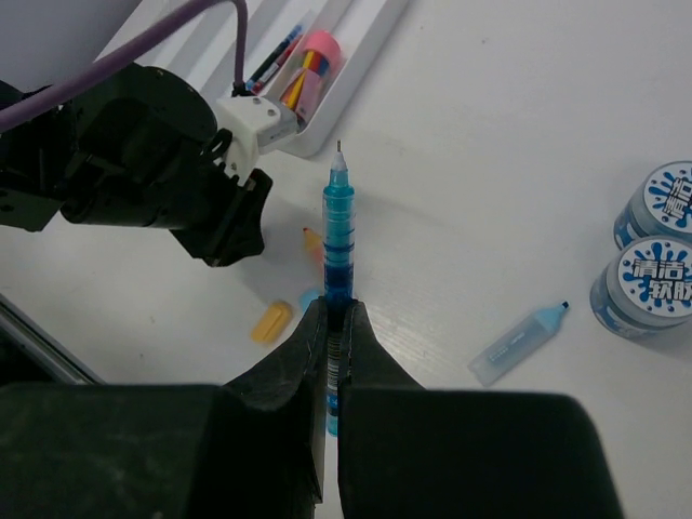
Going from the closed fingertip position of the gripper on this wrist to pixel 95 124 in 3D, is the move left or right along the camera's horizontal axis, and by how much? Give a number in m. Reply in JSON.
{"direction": "left", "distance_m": 0.141}

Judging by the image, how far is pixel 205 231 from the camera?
36.5cm

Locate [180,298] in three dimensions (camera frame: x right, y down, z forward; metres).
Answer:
(-0.198, 0.048, 0.477)

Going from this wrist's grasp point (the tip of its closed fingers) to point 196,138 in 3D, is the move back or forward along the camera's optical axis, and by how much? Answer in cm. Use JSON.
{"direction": "forward", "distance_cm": 11.4}

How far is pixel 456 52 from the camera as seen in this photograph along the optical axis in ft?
1.627

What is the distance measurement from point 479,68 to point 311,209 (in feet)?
0.817

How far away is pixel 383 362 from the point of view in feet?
0.296

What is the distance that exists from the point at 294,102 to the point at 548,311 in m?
0.343

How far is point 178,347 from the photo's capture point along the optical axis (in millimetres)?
457

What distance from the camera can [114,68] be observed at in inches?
9.10

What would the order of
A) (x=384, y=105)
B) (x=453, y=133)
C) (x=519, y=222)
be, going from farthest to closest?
(x=384, y=105) → (x=453, y=133) → (x=519, y=222)

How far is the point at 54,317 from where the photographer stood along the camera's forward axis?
0.516 m

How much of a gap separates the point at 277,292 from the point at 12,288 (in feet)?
1.255

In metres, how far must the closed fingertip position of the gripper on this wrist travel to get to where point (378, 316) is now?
0.266

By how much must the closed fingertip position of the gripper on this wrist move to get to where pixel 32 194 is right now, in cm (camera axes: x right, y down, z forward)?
(-17.7, -5.5, 8.9)

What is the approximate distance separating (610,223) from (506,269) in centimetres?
10.3

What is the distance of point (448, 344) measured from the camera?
38.6 cm

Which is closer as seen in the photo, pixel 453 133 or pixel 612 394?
pixel 612 394

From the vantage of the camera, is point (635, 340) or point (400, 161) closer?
point (635, 340)

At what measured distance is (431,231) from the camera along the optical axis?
0.427 meters

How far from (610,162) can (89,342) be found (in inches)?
23.37

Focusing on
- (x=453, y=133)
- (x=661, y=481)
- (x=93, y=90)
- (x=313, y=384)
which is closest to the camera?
(x=313, y=384)

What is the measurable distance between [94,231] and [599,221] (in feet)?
1.921

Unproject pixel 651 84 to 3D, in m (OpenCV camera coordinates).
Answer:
(0.297, -0.172, 0.420)

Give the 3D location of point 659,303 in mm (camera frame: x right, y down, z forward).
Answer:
(211, 32, 291)

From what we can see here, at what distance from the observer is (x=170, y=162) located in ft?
0.895
